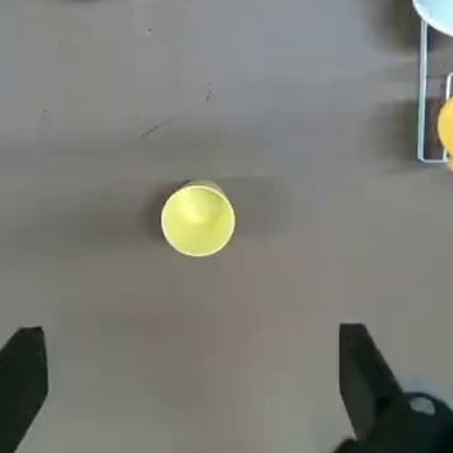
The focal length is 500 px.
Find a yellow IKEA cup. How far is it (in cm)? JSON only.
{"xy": [197, 219], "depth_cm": 56.0}
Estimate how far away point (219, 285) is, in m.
0.615
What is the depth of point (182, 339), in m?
0.628
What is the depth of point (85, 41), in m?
0.571
